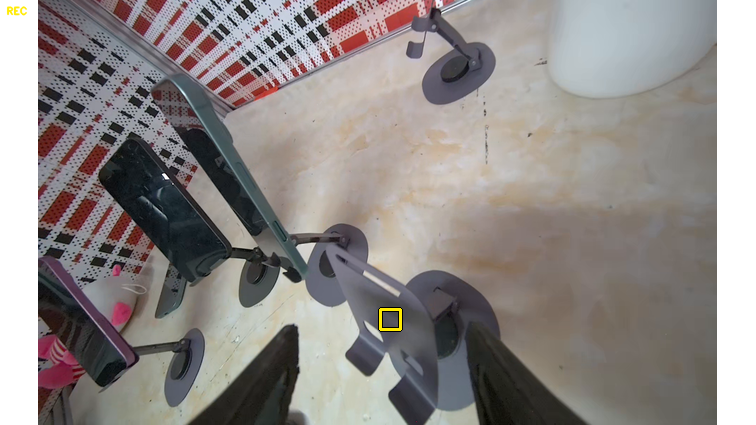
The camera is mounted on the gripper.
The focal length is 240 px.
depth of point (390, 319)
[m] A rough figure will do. 0.11
